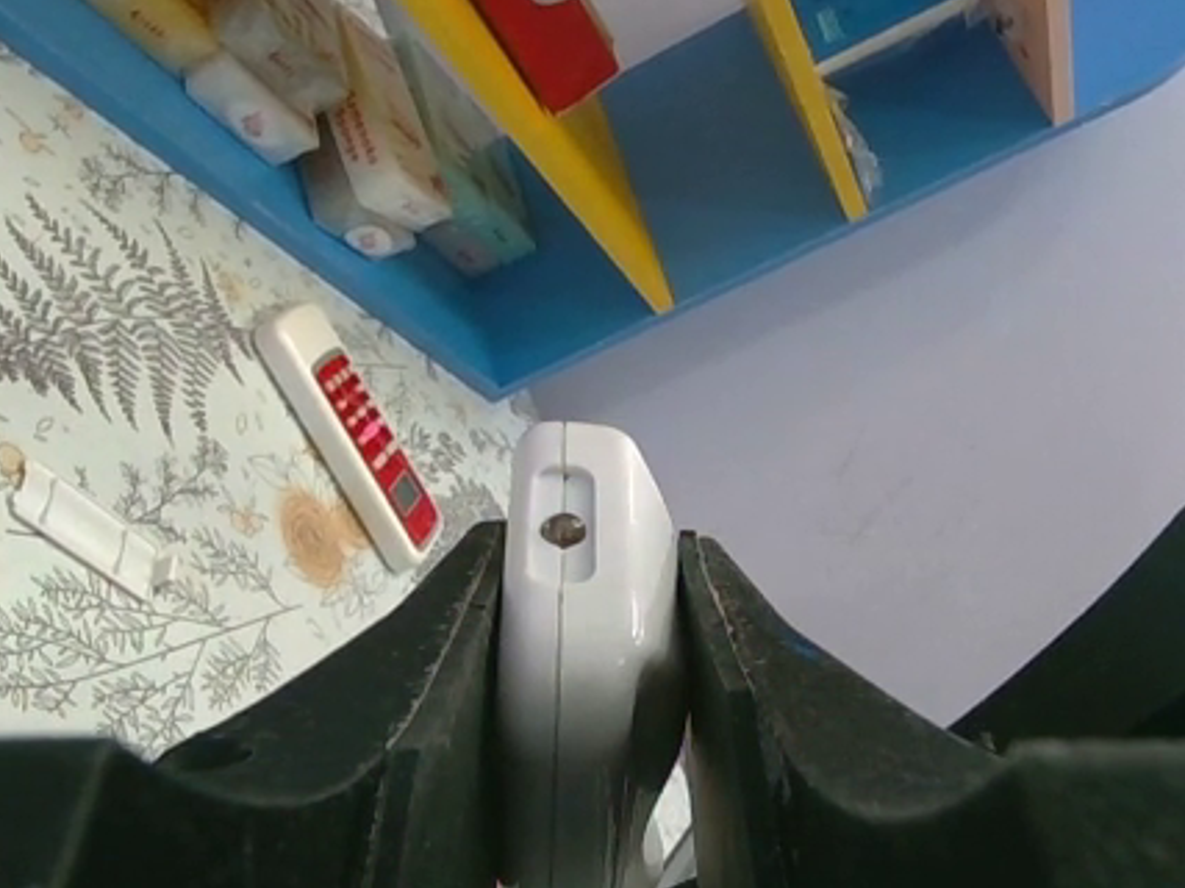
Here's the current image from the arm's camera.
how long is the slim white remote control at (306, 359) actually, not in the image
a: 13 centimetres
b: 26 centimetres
a

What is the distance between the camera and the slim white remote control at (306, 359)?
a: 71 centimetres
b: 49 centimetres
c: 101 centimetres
b

